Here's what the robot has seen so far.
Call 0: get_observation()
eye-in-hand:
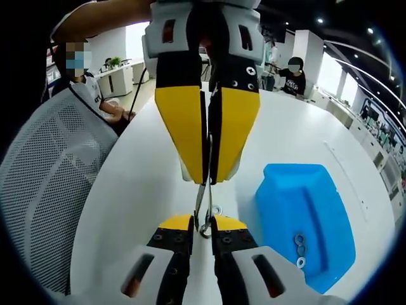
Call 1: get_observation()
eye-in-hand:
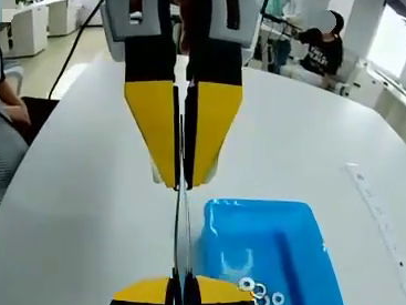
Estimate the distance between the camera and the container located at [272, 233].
Approx. 25.4 cm
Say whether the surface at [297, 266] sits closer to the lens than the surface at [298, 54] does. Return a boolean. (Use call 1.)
True
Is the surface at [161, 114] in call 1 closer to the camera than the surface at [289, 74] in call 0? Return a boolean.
True
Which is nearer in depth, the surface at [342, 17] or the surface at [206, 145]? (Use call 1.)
The surface at [206, 145]
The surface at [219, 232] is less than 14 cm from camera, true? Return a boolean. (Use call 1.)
False
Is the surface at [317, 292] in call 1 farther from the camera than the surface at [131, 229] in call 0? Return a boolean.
True
